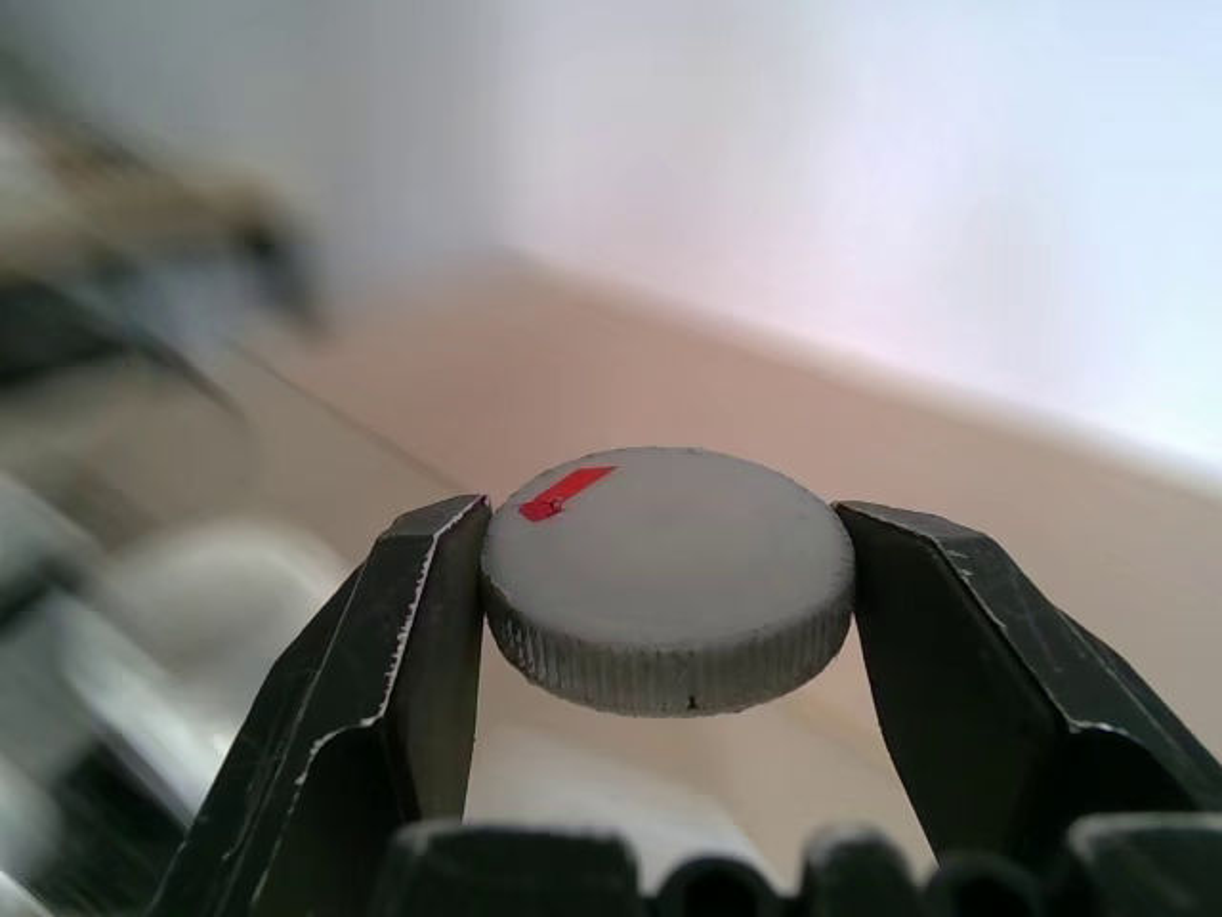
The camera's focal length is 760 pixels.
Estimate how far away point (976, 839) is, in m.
0.069
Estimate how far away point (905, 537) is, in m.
0.083
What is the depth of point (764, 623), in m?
0.080
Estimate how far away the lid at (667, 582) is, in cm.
8.9
